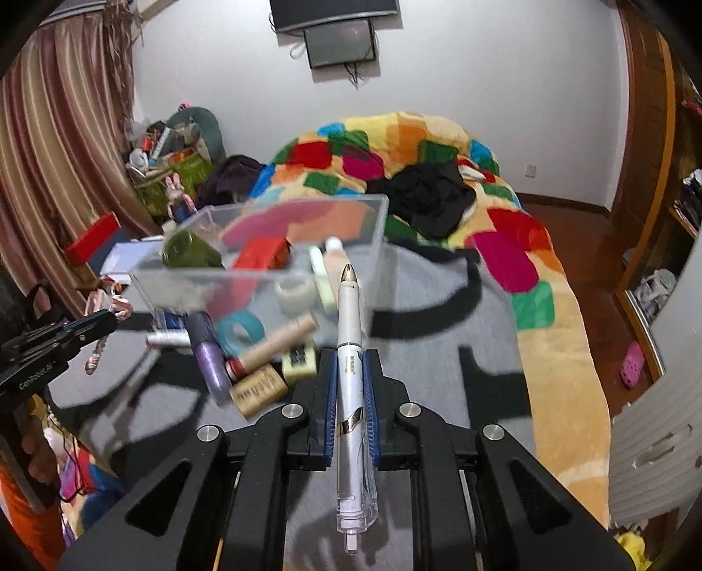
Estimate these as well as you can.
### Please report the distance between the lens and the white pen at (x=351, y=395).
It's about 10.0 cm away.

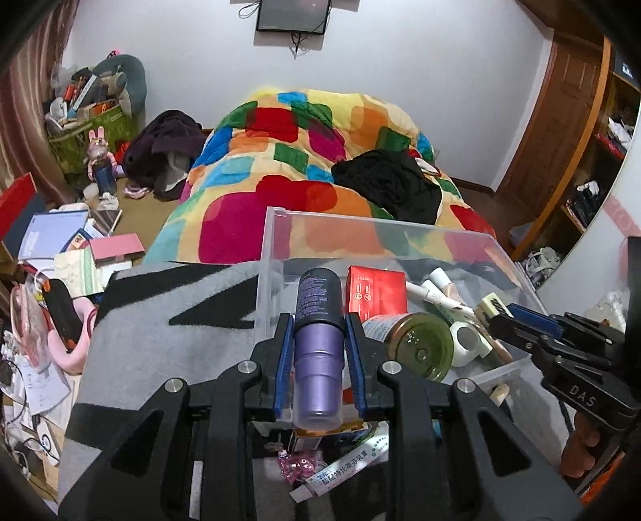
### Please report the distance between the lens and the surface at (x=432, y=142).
It's about 167.8 cm away.

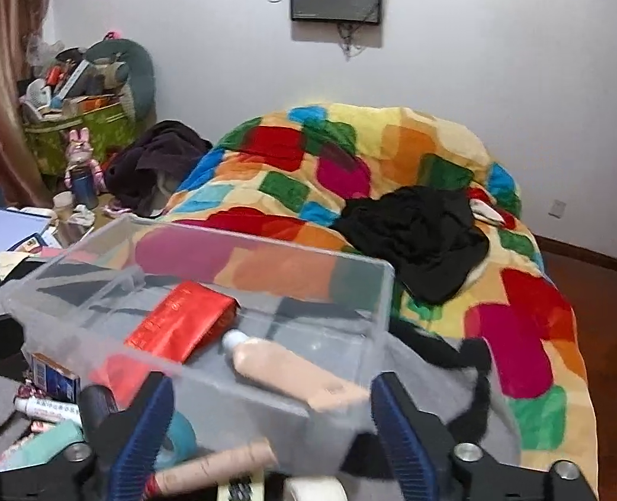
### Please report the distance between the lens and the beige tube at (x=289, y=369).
It's about 19.7 cm away.

